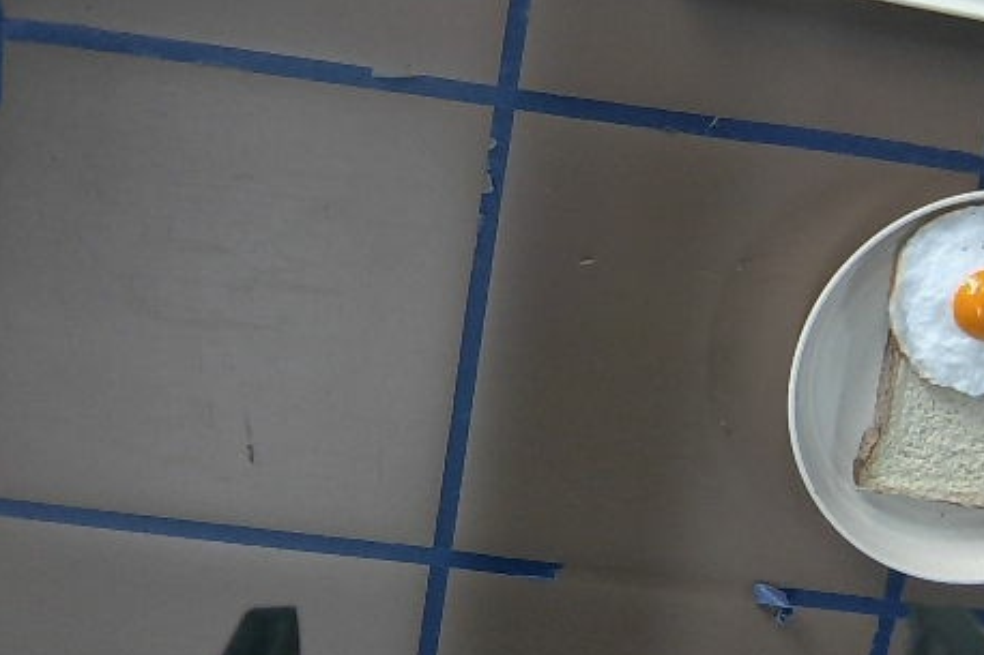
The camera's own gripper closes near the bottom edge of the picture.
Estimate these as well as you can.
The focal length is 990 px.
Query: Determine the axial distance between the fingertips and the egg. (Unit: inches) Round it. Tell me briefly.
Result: Around 12 in to go.
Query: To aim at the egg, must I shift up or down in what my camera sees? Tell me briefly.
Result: Move the hand up.
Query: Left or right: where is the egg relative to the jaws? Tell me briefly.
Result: Going by the photo, right.
